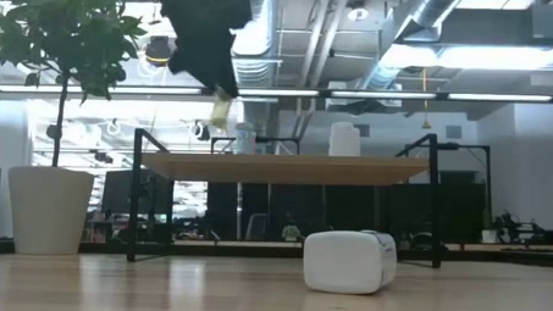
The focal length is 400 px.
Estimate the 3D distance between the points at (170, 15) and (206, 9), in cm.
9.4
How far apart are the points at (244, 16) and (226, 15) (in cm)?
2.3
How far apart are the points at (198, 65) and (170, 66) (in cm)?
6.9
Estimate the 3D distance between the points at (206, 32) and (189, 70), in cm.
10.9
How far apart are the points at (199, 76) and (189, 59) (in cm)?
2.8
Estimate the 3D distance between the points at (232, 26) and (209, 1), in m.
0.059
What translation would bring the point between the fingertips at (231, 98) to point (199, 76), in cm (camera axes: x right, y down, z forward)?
-4.4, -2.9, -0.5
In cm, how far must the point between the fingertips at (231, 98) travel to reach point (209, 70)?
5.3
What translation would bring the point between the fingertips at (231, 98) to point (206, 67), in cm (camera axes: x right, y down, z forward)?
-2.9, -3.0, -3.8
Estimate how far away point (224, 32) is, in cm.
50.6
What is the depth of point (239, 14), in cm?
46.1
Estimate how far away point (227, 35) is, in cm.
50.8
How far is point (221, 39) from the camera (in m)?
0.503
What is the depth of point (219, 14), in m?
0.451
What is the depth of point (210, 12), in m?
0.447
